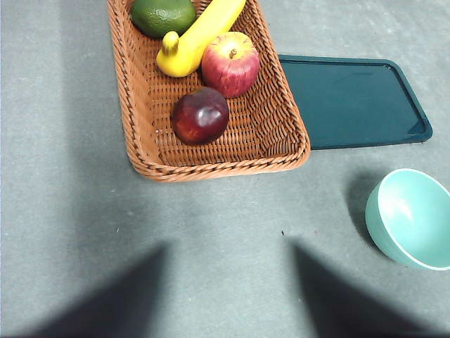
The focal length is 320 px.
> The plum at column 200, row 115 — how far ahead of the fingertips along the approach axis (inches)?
About 8.7 in.
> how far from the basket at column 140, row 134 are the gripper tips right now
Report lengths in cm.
The basket at column 140, row 134 is 21.5 cm away.
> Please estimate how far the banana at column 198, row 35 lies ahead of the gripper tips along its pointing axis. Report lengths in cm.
31.5 cm along the approach axis.
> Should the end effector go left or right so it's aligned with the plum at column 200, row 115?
left
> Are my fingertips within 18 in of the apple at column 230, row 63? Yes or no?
Yes.
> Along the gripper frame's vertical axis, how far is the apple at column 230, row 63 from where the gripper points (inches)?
Move 2.2 in up.
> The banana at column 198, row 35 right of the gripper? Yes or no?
No.
